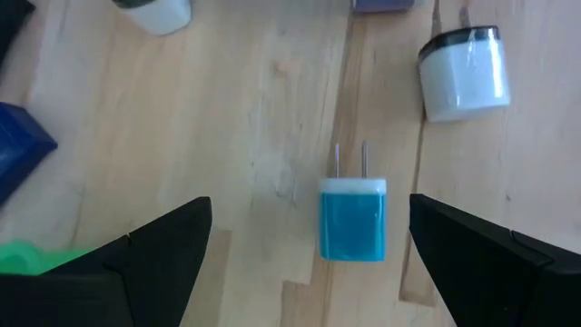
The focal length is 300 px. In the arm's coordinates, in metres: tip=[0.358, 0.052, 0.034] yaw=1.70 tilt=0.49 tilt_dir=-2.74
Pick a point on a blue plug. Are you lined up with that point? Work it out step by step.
Blue plug: at (353, 221)
Going straight down, the gripper lands at: (320, 208)
Error right in the picture ≈ 0.014 m
Error up in the picture ≈ -0.005 m
Picture right, in the arm's axes = (cos(yaw), sin(yaw)) = (cos(1.70), sin(1.70)) = (-0.129, 0.992)
Picture up, in the arm's axes = (-sin(yaw), cos(yaw)) = (-0.992, -0.129)
Move = error right · picture right + error up · picture up = 0.014 · (-0.129, 0.992) + (-0.005) · (-0.992, -0.129) = (0.003, 0.015) m
New position = tip + move = (0.358, 0.052) + (0.003, 0.015) = (0.361, 0.067) m
Length of the move = √(0.003² + 0.015²) = 0.015 m
Lined up (within 0.02 m)? 0.015 < 0.02, so yes
